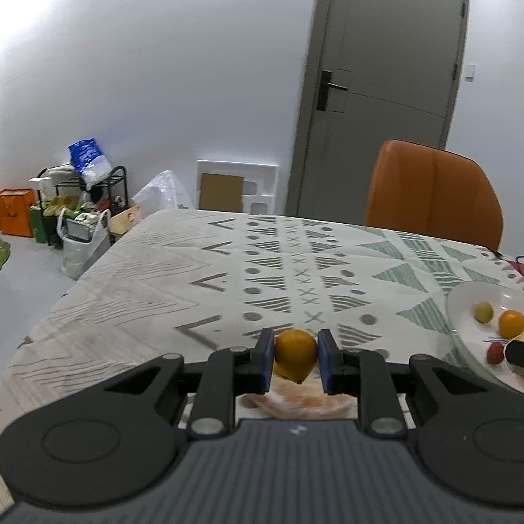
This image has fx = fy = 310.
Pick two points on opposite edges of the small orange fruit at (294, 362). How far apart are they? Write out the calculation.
Actual size ≈ 2.4 cm
Opposite edges: (293, 382), (297, 329)
Size in the image = √((297 − 293)² + (382 − 329)²) = 53 px
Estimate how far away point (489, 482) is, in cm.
3.7
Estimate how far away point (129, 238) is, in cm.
40.8
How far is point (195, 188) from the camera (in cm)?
165.4
